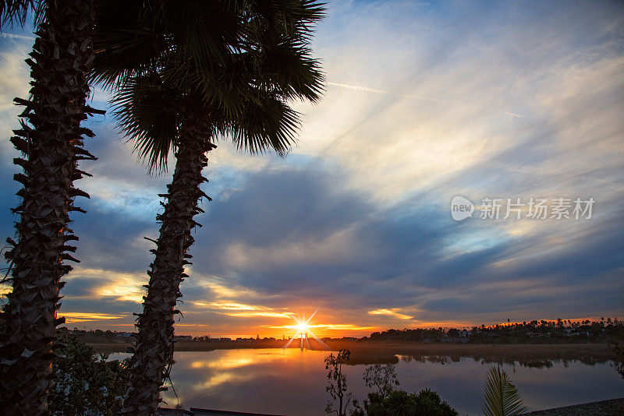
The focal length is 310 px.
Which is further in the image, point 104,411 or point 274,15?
point 104,411

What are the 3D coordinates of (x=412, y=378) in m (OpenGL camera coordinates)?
(11.33, -19.36, -35.16)

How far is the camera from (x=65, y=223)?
325 cm

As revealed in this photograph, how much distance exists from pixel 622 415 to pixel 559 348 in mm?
72367

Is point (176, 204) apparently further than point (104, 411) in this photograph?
No

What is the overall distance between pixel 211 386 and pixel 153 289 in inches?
1633

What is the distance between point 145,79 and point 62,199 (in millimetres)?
3721

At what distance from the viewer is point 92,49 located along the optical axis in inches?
148

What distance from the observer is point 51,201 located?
10.4ft

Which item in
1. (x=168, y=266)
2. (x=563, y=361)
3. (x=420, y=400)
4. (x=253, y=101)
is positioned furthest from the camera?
(x=563, y=361)

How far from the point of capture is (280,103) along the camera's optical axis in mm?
6820

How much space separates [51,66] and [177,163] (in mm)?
2151

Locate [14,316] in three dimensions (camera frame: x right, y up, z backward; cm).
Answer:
(-271, -99, -284)

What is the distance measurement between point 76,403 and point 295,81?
35.0ft

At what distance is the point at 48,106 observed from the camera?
3283mm

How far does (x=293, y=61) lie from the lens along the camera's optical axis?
5.93 m

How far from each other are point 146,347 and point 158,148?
4455 millimetres

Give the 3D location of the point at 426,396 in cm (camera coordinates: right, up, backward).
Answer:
(341, -565, -928)

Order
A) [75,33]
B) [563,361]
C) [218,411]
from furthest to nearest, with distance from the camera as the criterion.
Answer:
[563,361] > [218,411] > [75,33]

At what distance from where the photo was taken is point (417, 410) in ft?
28.1

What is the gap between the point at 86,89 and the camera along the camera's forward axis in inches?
141

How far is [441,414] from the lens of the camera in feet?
28.1

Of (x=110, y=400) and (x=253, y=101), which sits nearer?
(x=253, y=101)
